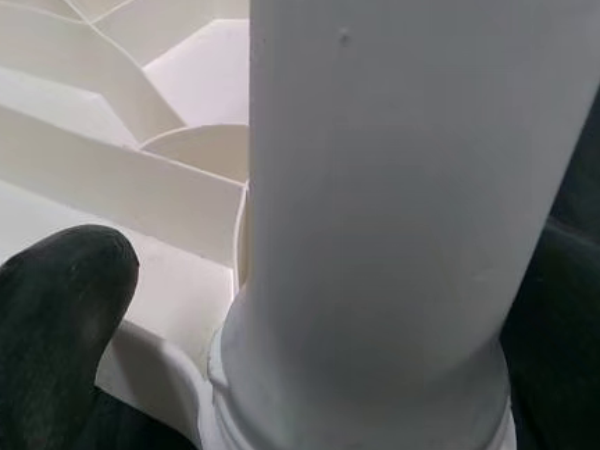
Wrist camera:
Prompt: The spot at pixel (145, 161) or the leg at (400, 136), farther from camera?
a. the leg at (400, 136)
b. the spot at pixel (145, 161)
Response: b.

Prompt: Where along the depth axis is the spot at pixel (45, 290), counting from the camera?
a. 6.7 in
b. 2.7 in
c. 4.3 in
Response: b.

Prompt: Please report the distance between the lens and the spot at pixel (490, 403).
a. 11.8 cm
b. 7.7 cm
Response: b.

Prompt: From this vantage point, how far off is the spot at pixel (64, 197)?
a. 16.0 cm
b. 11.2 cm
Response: a.

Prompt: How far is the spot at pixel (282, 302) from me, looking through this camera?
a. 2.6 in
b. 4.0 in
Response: a.

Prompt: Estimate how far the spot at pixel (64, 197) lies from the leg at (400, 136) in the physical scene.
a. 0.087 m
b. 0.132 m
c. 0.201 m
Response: b.

